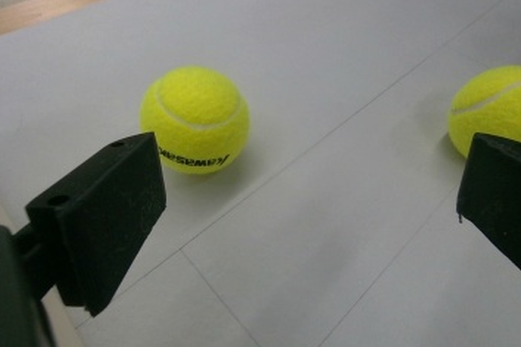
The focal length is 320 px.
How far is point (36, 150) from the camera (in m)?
0.219
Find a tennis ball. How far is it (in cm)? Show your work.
Pixel: (195, 108)
Edge pixels: (167, 74), (225, 165)
Apparent size = √((225 - 167)² + (165 - 74)²) = 108 px
Real size ≈ 6.1 cm
Depth = focal length × real size / apparent size = 320 × 6.1 / 108 = 18.1 cm
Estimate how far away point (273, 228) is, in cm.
19.6
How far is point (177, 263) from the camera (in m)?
0.180
